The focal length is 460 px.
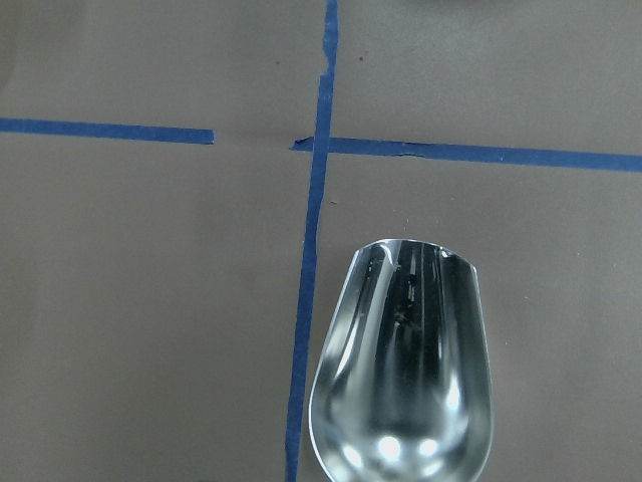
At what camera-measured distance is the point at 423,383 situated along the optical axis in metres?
0.266

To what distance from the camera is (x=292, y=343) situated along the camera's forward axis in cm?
30.0

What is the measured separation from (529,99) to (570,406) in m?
0.190

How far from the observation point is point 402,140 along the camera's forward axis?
0.979 ft

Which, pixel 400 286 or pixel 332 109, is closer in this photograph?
pixel 400 286

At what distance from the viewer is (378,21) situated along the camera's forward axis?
30.3cm

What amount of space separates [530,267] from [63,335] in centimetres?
31.0

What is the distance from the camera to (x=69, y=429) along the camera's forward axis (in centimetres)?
31.3

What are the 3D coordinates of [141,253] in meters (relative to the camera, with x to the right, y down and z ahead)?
(-0.122, 0.009, 0.313)

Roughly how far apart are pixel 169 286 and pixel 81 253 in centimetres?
6.6

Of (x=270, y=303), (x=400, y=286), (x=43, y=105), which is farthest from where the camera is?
(x=43, y=105)

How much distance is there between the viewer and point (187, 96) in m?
0.315

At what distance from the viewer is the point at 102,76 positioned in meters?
0.322

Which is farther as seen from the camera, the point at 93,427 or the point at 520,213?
the point at 93,427

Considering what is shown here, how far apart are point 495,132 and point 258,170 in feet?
0.504

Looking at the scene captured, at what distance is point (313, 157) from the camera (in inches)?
11.96

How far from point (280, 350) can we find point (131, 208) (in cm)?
13.9

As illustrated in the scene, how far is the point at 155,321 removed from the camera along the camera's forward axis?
1.017 ft

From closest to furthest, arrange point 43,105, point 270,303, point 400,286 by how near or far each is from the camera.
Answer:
1. point 400,286
2. point 270,303
3. point 43,105

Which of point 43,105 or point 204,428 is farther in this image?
point 43,105

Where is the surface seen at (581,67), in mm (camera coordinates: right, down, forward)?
(162, -107, 289)

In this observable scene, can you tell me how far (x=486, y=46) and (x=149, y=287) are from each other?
0.270 meters

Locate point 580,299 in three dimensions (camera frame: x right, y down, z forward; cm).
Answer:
(15.8, 3.7, 28.3)
